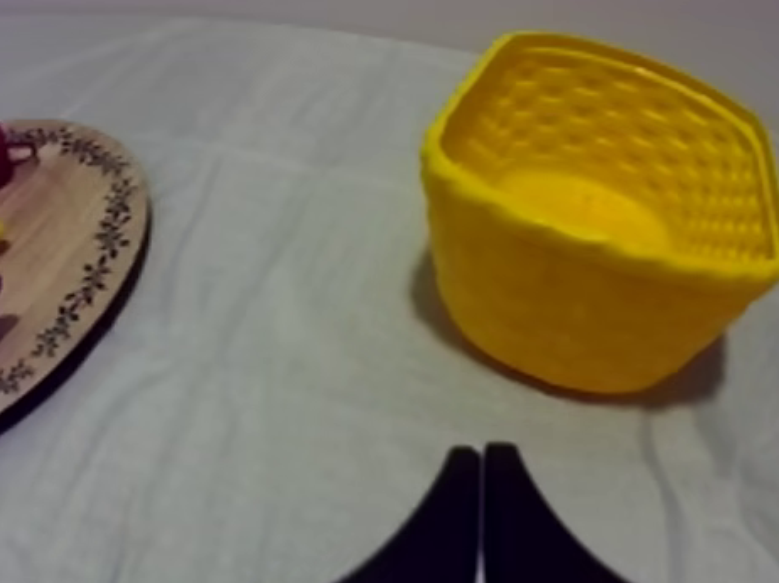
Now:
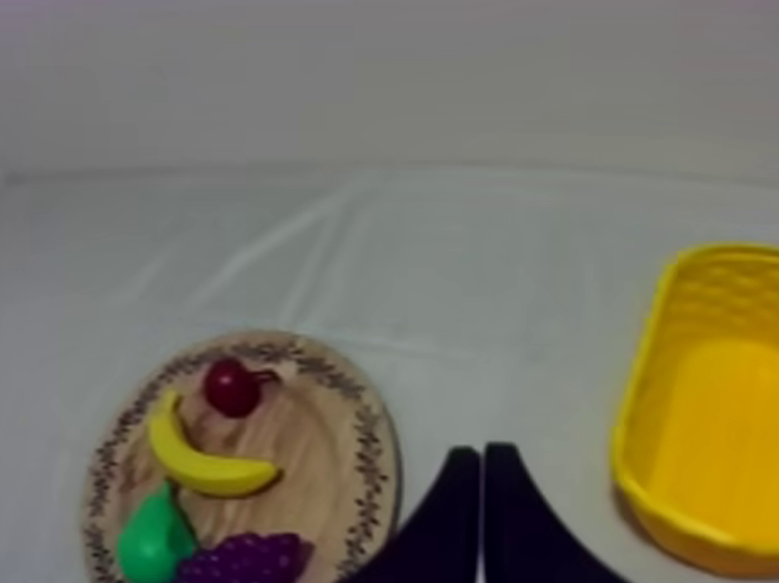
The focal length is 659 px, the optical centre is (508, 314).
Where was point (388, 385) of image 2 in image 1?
[157, 172]
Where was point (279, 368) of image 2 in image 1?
[41, 148]
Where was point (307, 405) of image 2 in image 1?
[60, 181]
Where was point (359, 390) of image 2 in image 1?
[122, 165]
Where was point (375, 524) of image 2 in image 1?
[99, 289]
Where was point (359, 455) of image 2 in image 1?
[103, 224]
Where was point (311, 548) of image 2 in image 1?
[14, 321]
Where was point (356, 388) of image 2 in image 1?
[119, 164]
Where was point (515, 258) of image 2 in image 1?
[325, 91]
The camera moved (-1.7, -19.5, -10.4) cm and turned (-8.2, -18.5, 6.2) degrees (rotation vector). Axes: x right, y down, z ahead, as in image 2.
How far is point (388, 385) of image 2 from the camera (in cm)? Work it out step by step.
Same point in image 1: (157, 172)
Lens distortion: too large to triangulate
Depth by eye: about 53.5 cm
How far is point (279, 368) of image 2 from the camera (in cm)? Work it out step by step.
Same point in image 1: (41, 148)
Lens distortion: too large to triangulate
Depth by eye: about 54.8 cm
